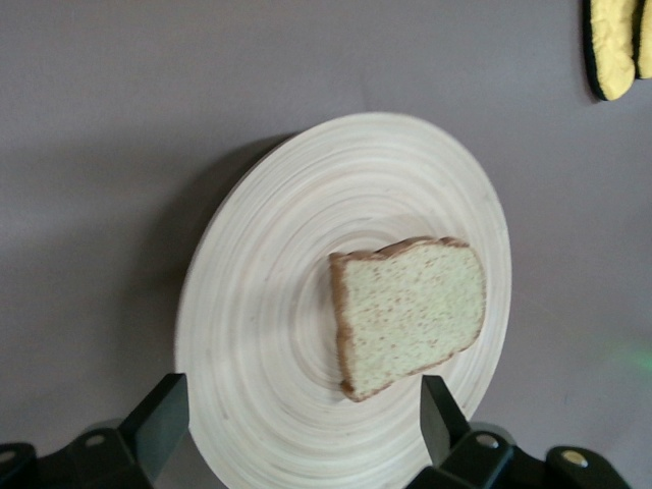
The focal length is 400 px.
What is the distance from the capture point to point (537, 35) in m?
0.425

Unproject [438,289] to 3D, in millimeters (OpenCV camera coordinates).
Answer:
(93, 35, 335)

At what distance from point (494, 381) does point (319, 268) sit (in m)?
0.300

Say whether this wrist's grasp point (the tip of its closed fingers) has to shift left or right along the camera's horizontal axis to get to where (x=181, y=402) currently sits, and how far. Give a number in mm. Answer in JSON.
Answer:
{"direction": "left", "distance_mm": 44}

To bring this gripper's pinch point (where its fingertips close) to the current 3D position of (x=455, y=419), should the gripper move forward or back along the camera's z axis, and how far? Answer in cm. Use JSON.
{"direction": "back", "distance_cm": 4.6}

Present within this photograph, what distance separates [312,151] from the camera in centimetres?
25.0

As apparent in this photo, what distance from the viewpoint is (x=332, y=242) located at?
293 mm

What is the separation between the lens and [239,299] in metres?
0.249

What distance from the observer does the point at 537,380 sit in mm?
518

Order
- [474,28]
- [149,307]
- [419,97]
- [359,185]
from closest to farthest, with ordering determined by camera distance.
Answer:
[149,307] < [359,185] < [419,97] < [474,28]

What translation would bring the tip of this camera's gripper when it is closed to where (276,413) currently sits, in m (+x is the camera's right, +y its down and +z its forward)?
(-0.027, 0.055, 0.116)

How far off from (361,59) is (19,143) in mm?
230

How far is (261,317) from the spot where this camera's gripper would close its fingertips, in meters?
0.109

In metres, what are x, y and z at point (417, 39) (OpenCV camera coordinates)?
(0.074, -0.178, 0.332)

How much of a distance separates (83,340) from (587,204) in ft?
1.940

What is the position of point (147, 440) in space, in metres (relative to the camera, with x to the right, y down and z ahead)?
(-0.055, 0.058, 0.118)

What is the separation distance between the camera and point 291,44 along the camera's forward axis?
0.890 ft

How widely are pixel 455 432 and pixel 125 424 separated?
0.097 meters

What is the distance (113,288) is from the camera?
229 millimetres

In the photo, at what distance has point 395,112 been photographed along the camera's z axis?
333mm

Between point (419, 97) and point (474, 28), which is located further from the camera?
point (474, 28)

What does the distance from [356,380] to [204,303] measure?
14.1 centimetres

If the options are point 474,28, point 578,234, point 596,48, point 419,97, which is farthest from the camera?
point 578,234

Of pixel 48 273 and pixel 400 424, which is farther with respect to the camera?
pixel 400 424

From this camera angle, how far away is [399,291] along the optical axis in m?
0.317

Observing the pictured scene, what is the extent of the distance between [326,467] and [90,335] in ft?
0.662

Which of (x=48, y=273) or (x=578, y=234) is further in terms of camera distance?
(x=578, y=234)
